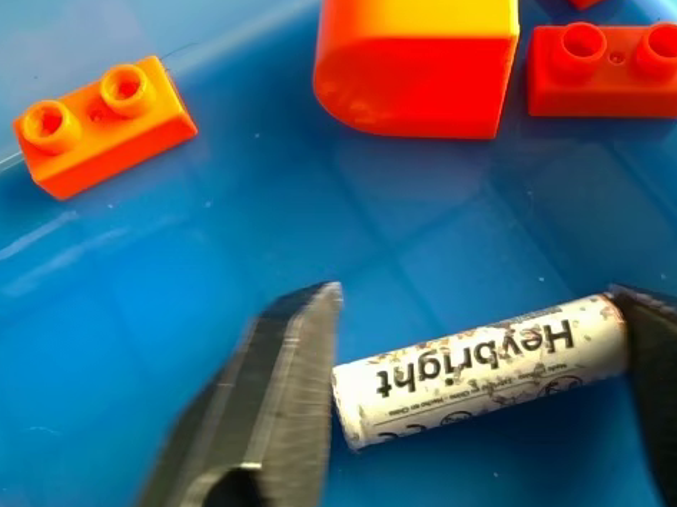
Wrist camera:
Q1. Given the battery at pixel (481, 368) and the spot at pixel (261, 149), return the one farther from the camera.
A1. the spot at pixel (261, 149)

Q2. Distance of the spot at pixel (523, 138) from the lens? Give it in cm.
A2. 11.8 centimetres

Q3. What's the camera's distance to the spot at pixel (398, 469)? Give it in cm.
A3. 9.8 centimetres

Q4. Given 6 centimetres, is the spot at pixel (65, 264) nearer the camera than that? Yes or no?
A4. no

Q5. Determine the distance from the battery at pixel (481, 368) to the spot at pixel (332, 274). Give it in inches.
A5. 1.4 inches

